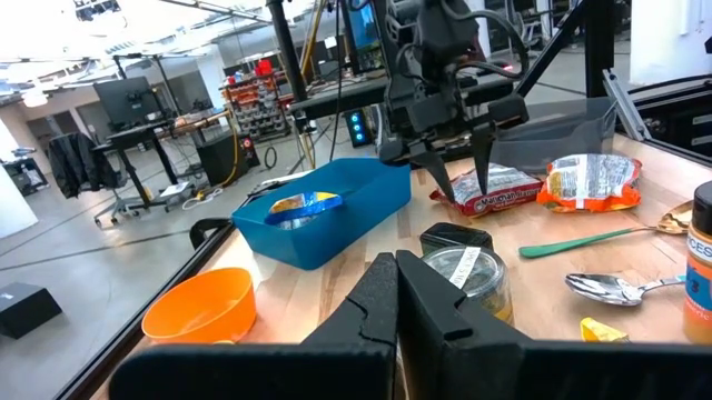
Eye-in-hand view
### Compute the offset of the jar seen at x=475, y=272 from the fingertips (where they meet when closed) in the camera frame, x right, y down, z forward, in cm.
(5.5, 2.0, 9.2)

